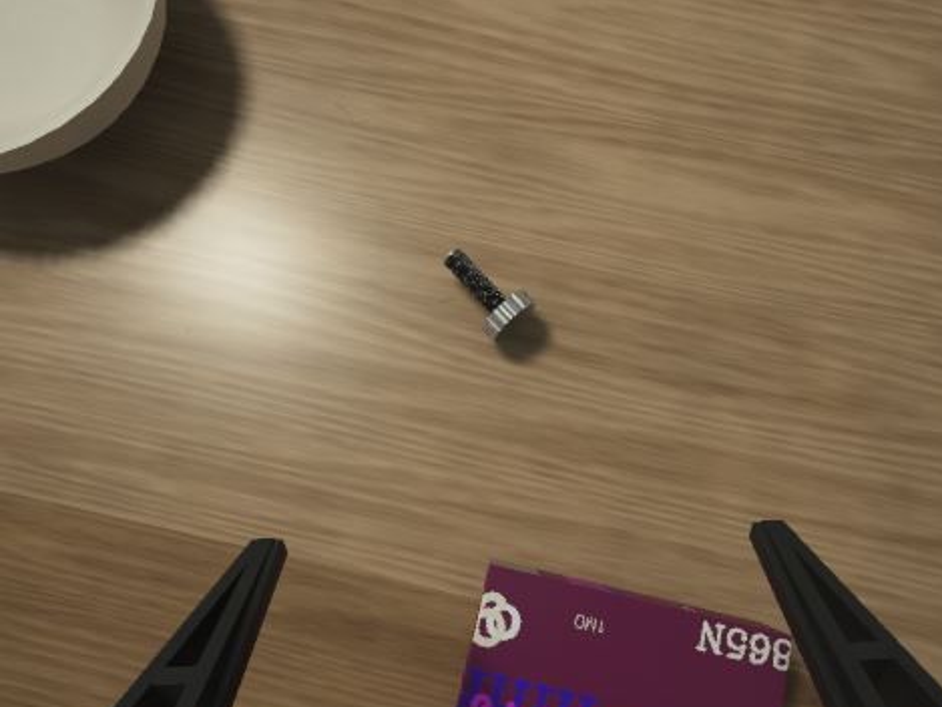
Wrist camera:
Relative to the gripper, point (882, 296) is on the right.
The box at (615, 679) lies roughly 3.2 inches from the fingertips.
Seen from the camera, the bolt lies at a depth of 7.6 inches.
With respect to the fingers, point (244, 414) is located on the left.
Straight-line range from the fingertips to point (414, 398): 4.0 inches.
